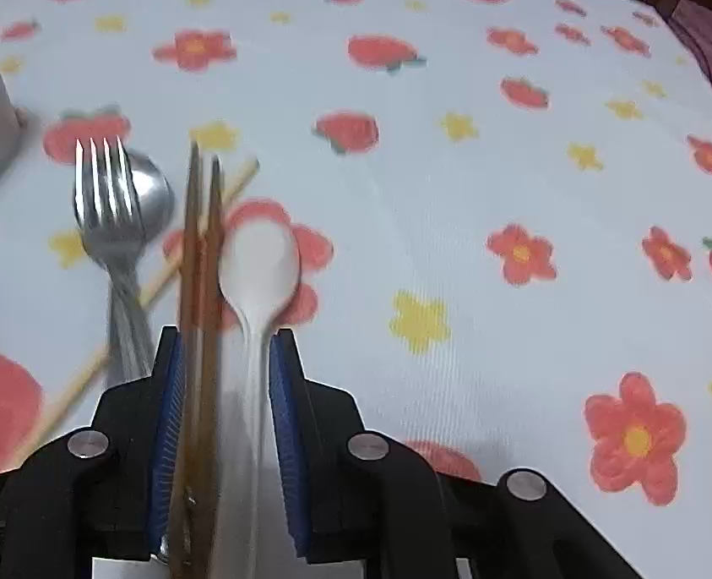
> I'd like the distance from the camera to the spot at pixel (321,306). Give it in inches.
About 8 in.
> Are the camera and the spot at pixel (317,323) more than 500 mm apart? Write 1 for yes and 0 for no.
0
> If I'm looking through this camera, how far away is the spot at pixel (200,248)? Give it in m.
About 0.21 m.
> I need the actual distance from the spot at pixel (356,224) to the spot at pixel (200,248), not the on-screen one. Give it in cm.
About 7 cm.
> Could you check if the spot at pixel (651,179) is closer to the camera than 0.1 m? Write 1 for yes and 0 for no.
0
